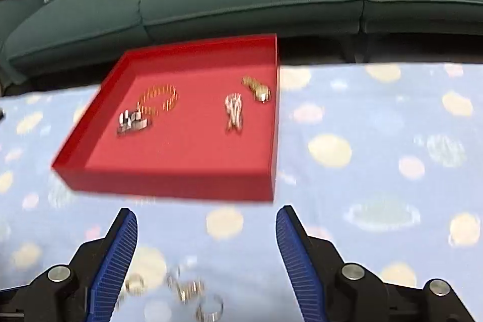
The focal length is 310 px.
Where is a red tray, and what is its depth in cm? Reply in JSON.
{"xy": [186, 155], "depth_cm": 35.1}
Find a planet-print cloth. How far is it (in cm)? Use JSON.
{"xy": [469, 176], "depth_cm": 22.8}
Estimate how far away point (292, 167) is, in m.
0.30
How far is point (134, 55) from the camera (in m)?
0.47
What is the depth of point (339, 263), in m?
0.08
